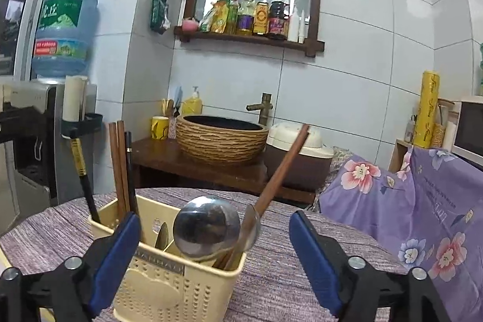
The shiny round stainless ladle less wide than 9 cm? Yes.
What distance separates the long brown wooden-handled utensil from the camera (cm)? Answer in a sentence. From where the picture was taken, the long brown wooden-handled utensil is about 20.3 cm away.
Taking depth into account, what's the distance between the caddy located at (x=174, y=290) and the shiny round stainless ladle located at (x=206, y=226) (cm)? Answer in a sentence. The vector from the caddy to the shiny round stainless ladle has a length of 7.5 cm.
